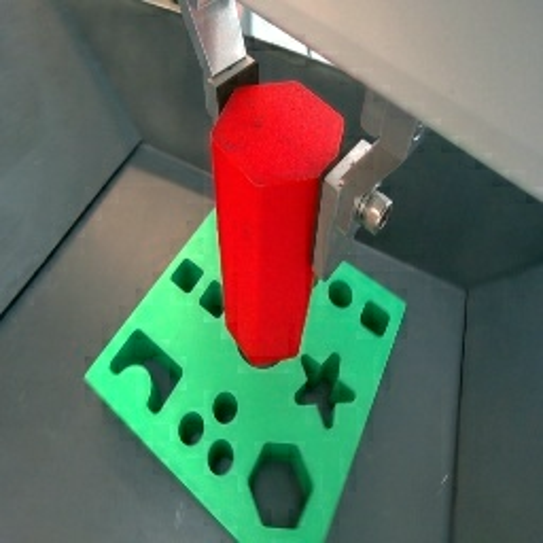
The range from the camera to point (x=317, y=374) is three hundred twenty-nine millimetres.
Depth comparison of point (x=71, y=423) and point (x=270, y=107): the farther is point (x=71, y=423).
The photo places point (x=66, y=467) at a depth of three hundred eleven millimetres.
